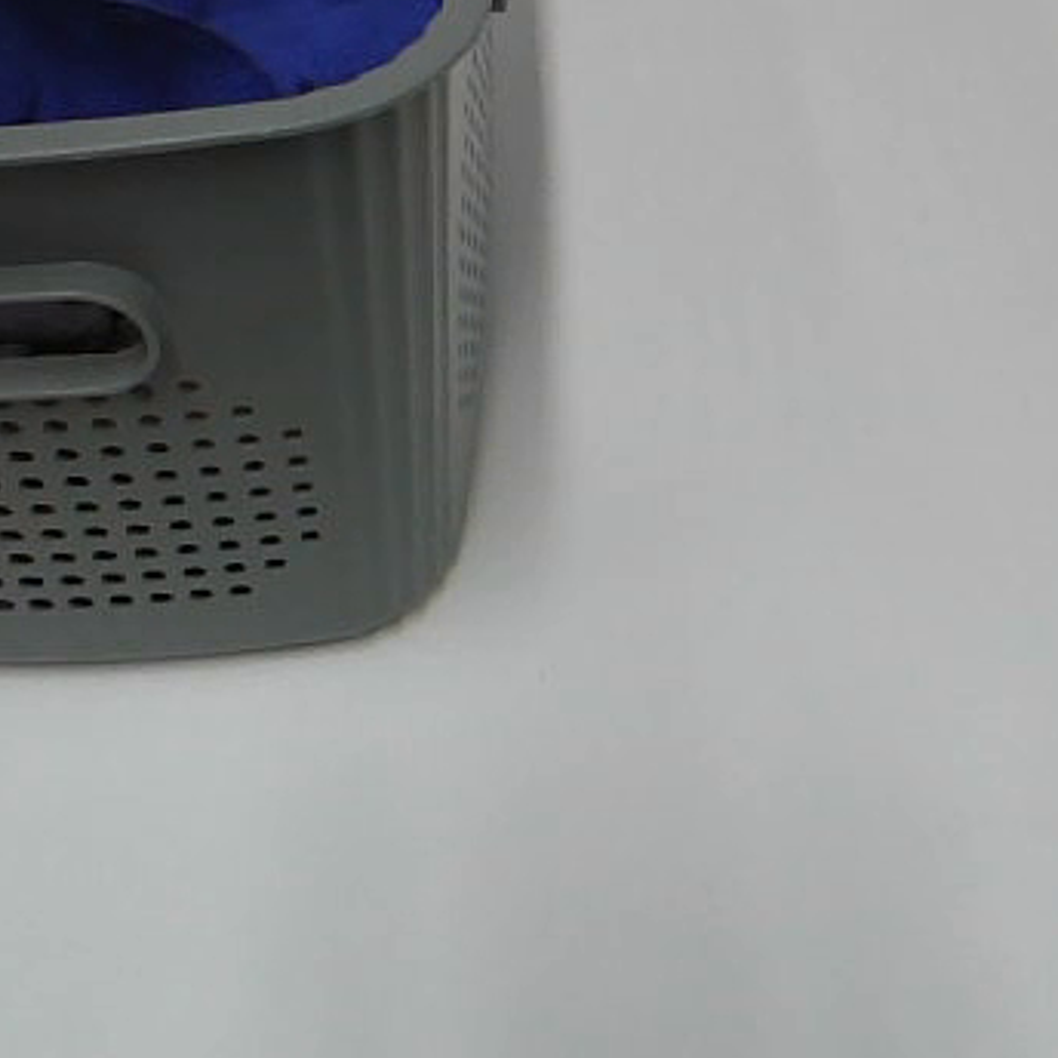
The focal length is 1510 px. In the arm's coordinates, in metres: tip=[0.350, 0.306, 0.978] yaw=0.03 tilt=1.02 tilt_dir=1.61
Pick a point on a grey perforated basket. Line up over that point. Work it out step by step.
Grey perforated basket: pixel (139, 416)
Where the gripper would land: below the picture
Offset right in the picture ≈ -0.081 m
Offset up in the picture ≈ 0.170 m
Picture right, in the arm's axes = (cos(yaw), sin(yaw)) = (cos(0.03), sin(0.03)) = (1.000, 0.030)
Picture up, in the arm's axes = (-sin(yaw), cos(yaw)) = (-0.030, 1.000)
Move = offset right × picture right + offset up × picture up = -0.081 × (1.000, 0.030) + 0.170 × (-0.030, 1.000) = (-0.086, 0.168) m
Target = tip + move = (0.350, 0.306) + (-0.086, 0.168) = (0.264, 0.474) m
Distance to move = √((-0.086)² + 0.168²) = 0.189 m
Lined up already (within 0.02 m)? 0.189 ≥ 0.02, so no
